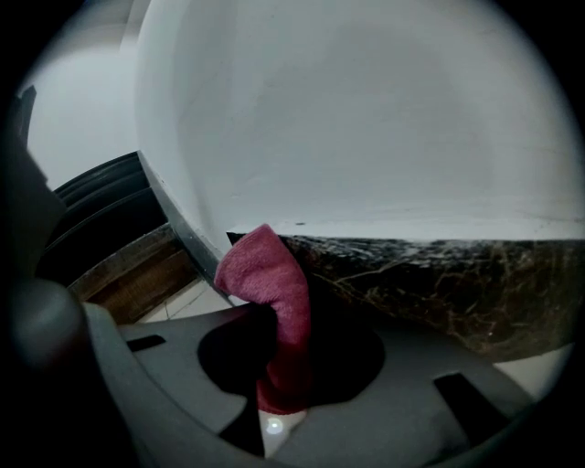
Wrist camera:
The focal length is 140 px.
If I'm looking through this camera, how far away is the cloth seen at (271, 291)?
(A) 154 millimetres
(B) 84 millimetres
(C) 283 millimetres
B
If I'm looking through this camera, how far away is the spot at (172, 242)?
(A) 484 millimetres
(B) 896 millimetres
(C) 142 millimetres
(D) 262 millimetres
D
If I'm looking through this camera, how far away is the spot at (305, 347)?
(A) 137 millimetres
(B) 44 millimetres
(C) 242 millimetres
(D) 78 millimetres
D
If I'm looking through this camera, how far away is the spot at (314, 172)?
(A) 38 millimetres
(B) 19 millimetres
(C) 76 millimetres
C
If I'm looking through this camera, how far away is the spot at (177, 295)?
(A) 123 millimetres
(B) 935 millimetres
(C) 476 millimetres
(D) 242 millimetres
D
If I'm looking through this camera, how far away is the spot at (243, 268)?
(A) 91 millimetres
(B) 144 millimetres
A
